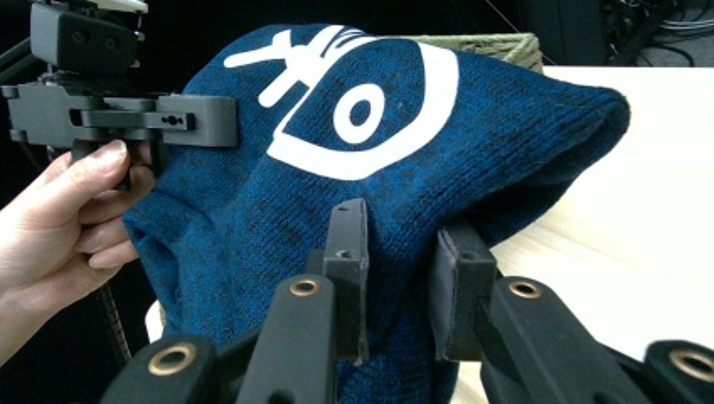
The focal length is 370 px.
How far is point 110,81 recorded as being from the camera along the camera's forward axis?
0.768ft

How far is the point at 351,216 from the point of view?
3.66 inches

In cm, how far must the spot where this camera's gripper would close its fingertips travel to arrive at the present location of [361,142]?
3.2

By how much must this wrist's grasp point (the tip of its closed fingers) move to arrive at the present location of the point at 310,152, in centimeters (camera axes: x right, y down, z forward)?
(-2.6, -2.5, 2.7)

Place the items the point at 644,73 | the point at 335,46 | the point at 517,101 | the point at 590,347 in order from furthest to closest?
the point at 644,73 > the point at 335,46 > the point at 517,101 > the point at 590,347

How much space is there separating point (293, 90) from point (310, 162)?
2.28 inches

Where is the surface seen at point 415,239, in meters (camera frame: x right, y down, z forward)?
(0.014, 0.009, 0.089)

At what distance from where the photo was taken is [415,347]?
92mm

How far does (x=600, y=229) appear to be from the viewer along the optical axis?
292 millimetres

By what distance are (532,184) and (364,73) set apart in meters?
0.078

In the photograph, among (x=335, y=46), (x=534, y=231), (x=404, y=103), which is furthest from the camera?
(x=534, y=231)

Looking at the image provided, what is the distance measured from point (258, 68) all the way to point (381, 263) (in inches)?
5.74

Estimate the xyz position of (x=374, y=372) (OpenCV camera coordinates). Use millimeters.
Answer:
(5, 43, 91)

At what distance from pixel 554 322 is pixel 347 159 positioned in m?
0.084

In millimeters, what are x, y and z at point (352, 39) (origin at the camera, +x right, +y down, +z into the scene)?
(-2, -74, 168)

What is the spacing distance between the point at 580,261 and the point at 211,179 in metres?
0.272

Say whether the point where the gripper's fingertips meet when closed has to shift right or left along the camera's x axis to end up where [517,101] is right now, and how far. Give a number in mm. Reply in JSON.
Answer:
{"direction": "right", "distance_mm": 31}

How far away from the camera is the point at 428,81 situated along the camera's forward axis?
11.5 centimetres

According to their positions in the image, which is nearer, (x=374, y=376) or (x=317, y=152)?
(x=374, y=376)

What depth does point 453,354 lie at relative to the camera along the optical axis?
8.0 cm

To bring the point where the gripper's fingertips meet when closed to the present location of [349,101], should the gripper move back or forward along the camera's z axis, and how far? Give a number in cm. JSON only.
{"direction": "forward", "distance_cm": 2.7}

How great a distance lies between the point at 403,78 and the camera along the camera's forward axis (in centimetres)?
12.6

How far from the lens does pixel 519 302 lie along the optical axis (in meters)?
0.065

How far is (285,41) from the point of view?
0.633 feet

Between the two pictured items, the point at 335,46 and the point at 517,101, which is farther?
the point at 335,46

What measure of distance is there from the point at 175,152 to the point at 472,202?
0.175m

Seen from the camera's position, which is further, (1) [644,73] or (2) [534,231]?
(1) [644,73]
